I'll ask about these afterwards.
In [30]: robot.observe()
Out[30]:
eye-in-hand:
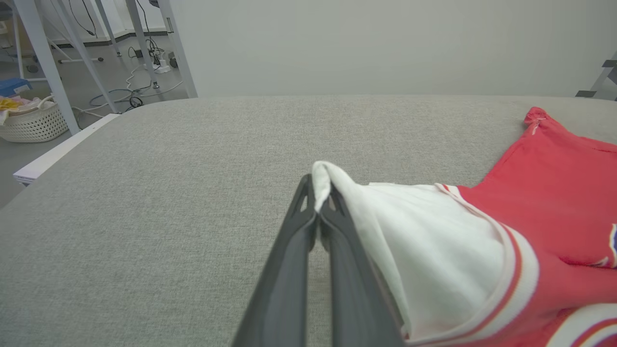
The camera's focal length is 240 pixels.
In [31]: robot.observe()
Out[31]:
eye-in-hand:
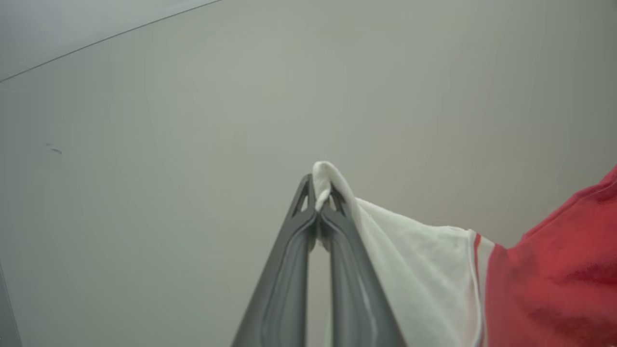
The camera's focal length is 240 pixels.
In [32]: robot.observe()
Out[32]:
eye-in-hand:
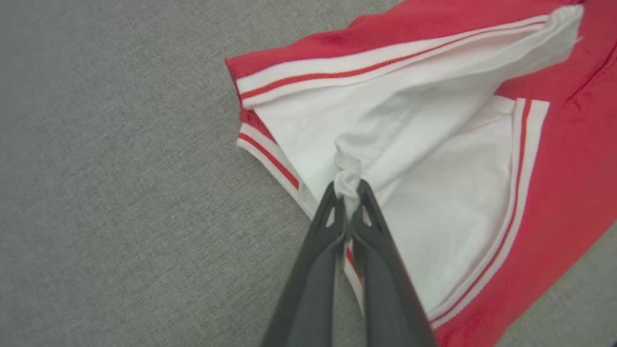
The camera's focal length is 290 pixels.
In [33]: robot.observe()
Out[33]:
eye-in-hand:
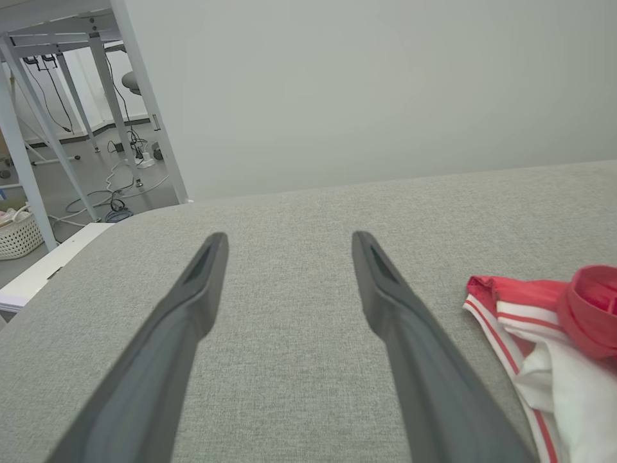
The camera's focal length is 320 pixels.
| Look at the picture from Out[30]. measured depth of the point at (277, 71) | 0.638 m |
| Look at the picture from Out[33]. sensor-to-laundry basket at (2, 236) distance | 1.024 m |
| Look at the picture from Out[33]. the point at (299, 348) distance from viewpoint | 0.241 m |
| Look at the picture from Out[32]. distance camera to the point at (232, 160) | 0.175 m |
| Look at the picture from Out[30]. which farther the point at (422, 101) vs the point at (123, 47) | The point at (123, 47) |
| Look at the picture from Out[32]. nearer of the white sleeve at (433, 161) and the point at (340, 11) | The white sleeve at (433, 161) |
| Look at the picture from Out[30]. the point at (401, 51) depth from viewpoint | 0.598 m |
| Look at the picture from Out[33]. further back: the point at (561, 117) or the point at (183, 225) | The point at (561, 117) |
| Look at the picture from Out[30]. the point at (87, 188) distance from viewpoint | 0.248 m |
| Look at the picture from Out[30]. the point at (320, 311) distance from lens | 0.157 m |
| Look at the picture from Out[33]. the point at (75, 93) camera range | 2.006 m |
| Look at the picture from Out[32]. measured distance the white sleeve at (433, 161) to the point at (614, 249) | 0.120 m |
